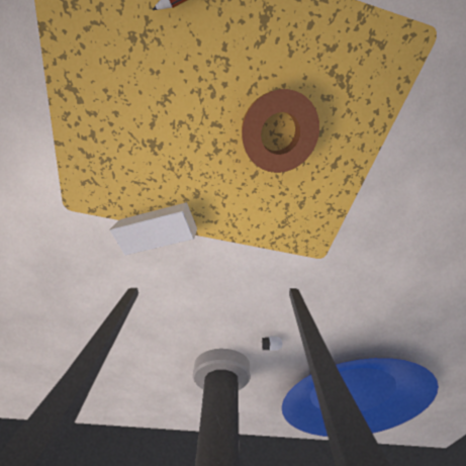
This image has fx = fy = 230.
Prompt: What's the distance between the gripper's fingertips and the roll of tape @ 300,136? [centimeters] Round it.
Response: 15 centimeters

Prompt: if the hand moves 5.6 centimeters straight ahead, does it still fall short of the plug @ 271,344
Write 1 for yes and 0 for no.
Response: 1

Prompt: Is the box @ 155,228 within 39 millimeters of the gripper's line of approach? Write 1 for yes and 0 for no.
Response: 0

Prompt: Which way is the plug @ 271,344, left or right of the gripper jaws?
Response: right

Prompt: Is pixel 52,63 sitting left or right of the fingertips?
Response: left

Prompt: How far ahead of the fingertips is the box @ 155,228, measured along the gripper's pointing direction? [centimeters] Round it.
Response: 12 centimeters

